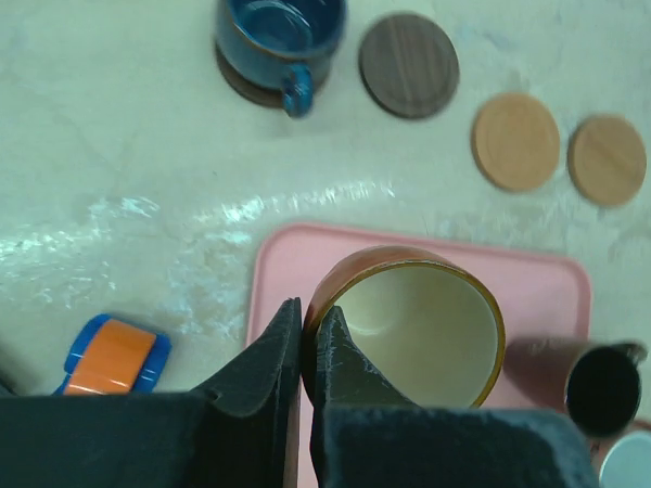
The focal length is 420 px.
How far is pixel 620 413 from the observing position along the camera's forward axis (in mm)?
300

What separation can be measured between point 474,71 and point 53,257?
14.42 inches

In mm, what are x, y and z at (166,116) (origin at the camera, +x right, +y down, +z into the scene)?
(-115, -93, 308)

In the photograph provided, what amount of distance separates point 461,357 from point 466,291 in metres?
0.027

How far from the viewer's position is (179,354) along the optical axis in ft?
1.004

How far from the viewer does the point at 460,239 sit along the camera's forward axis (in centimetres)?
36.4

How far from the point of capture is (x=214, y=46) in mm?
317

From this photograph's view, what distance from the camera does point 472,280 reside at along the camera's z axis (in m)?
0.125

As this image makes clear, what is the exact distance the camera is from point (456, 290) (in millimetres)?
138

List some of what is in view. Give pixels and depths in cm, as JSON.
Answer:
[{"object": "pink tray", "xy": [531, 289], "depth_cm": 37.6}, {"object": "tan cup", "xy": [417, 326], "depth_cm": 16.1}]

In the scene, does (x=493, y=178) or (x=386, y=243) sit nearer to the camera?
(x=386, y=243)

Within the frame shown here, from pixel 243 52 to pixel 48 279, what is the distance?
199mm

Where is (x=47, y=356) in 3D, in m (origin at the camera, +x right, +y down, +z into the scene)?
(-0.186, 0.075, 0.286)

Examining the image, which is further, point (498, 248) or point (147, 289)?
point (498, 248)

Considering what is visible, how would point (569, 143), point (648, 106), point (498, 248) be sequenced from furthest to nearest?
point (648, 106), point (569, 143), point (498, 248)

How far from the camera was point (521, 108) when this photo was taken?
0.376 meters

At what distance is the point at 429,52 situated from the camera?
0.354m

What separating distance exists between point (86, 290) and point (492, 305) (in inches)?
10.69
